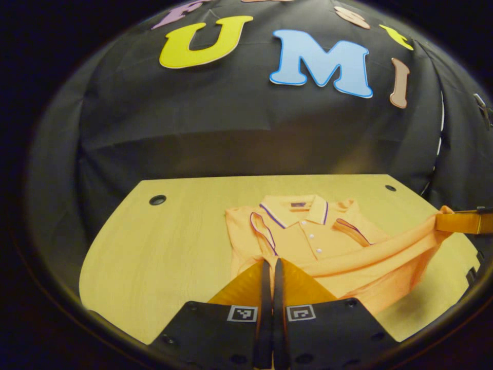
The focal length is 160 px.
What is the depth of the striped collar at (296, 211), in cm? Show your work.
Actual size ≈ 15.6 cm
Edges: (267, 212), (327, 210)
Apparent size = sqrt((327 - 267)^2 + (212 - 210)^2) = 60 px
Distance = focal length * actual size / apparent size = 160 * 15.6 / 60 = 41.6 cm
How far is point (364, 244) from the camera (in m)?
0.30
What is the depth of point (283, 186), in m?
0.54
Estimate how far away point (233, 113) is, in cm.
47.5
